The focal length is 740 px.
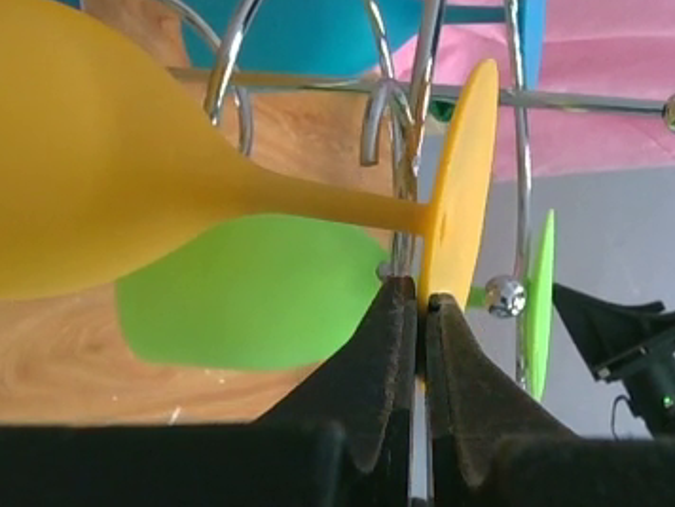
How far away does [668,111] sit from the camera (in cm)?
22.5

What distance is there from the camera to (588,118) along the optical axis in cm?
67.2

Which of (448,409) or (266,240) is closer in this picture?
(448,409)

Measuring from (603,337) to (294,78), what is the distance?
47.0 centimetres

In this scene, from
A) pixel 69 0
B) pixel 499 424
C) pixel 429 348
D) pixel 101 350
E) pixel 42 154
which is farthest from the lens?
pixel 101 350

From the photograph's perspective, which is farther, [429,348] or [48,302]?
[48,302]

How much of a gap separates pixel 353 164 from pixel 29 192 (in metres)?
0.68

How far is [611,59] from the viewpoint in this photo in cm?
63.5

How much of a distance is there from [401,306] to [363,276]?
0.552 feet

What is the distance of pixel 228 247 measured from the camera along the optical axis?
0.29 metres

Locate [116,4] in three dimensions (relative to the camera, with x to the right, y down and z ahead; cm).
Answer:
(-12.6, -14.3, 43.0)

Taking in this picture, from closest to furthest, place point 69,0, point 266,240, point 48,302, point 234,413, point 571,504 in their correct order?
1. point 571,504
2. point 266,240
3. point 69,0
4. point 48,302
5. point 234,413

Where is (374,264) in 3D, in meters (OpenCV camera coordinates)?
(0.015, 0.004, 0.291)

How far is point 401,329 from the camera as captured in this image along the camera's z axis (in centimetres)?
11.1

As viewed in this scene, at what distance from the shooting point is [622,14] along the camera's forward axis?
61.3cm

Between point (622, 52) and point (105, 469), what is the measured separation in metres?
0.68

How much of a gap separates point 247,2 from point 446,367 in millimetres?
174

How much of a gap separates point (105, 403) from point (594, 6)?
19.59 inches

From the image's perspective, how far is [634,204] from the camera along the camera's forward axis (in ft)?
3.30

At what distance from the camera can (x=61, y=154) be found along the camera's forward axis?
0.16 metres

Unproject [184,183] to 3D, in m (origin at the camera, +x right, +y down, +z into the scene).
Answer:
(-0.033, -0.016, 0.169)

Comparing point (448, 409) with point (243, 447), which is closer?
point (243, 447)

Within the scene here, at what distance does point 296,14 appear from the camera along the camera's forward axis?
1.152 ft
